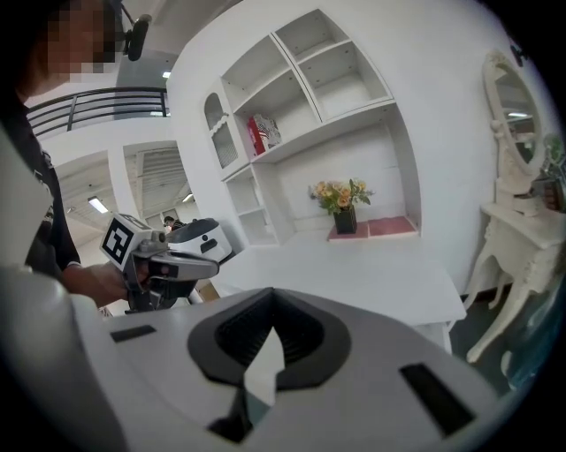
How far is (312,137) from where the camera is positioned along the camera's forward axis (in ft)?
1.781

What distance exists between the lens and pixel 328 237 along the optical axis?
25.98 inches

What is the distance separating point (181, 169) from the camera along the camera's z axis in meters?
2.797

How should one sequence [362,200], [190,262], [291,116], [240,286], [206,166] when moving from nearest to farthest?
[190,262] → [362,200] → [240,286] → [291,116] → [206,166]

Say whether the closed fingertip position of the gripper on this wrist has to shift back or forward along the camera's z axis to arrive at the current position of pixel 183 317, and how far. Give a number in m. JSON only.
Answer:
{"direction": "back", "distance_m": 0.049}

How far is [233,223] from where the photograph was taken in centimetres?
135.9

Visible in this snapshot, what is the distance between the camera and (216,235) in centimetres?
116.6

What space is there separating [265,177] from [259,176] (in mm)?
50

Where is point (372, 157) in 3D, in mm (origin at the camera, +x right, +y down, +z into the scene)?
(483, -344, 552)

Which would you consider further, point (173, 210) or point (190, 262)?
point (173, 210)

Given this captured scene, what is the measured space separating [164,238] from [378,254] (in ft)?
2.022

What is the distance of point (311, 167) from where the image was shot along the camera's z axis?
0.746 metres

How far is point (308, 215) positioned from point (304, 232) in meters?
0.115

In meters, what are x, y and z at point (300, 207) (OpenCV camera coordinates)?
(0.152, -0.122, 0.885)

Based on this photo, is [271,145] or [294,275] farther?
[271,145]

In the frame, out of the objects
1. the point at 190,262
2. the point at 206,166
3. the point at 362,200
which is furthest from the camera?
the point at 206,166

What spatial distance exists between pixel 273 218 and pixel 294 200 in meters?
0.222

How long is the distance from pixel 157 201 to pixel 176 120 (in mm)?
4258

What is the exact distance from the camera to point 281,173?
0.868m

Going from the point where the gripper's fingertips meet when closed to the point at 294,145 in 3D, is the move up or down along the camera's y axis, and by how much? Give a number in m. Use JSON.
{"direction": "up", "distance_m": 0.447}

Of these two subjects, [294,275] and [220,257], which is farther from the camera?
[220,257]

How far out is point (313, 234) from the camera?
79.7 centimetres

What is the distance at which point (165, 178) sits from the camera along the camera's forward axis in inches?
109.45

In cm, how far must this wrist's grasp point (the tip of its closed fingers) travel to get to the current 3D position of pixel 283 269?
46.7

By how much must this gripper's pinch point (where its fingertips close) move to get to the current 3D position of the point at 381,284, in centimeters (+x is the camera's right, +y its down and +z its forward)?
(29.4, 11.2, 19.0)

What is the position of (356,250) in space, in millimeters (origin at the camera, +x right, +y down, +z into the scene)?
(321, 102, 490)

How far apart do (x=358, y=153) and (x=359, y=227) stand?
388 mm
